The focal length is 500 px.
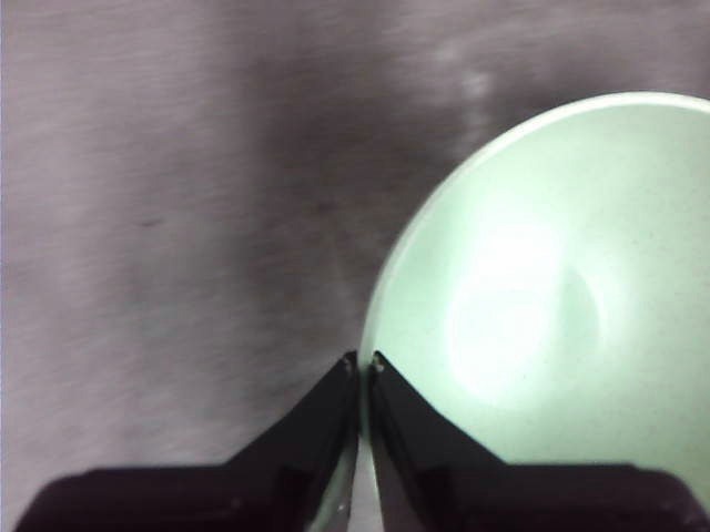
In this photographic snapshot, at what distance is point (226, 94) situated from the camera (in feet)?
0.740

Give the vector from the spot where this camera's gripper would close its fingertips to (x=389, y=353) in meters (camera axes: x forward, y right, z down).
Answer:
(0.020, 0.008, -0.001)

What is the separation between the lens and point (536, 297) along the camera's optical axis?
17.5 centimetres

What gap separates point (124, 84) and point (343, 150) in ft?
0.331

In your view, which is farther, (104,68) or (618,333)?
(104,68)

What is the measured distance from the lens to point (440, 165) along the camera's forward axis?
0.741 feet

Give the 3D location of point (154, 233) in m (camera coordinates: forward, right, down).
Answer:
(0.221, -0.091, -0.015)

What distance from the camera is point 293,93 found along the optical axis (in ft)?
0.743

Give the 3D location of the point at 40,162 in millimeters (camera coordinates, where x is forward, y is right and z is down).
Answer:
(221, -141, -46)

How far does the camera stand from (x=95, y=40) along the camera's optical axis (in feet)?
0.740

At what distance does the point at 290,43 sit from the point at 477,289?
14.2 cm

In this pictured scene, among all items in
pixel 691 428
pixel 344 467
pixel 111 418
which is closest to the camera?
pixel 344 467

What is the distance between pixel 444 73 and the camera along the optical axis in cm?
22.9

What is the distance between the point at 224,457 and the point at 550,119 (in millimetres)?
181

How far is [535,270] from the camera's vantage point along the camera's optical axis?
0.173 meters

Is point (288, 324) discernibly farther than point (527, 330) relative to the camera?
Yes

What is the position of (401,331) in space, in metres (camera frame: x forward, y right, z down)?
(0.156, 0.012, 0.020)

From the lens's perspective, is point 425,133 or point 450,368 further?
point 425,133

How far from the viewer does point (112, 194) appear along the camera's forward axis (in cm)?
22.1

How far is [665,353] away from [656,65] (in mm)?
140

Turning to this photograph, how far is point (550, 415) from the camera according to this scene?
0.174 metres

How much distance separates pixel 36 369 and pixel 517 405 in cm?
19.6

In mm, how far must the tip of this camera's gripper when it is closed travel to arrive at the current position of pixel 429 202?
49

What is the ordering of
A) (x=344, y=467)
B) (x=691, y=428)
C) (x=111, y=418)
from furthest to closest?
1. (x=111, y=418)
2. (x=691, y=428)
3. (x=344, y=467)

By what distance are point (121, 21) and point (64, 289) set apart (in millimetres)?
122

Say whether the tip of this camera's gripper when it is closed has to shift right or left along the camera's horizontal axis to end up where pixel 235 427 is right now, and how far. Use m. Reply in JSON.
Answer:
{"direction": "left", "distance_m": 0.054}

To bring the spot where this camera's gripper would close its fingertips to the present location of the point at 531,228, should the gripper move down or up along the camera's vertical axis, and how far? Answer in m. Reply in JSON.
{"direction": "up", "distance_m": 0.039}
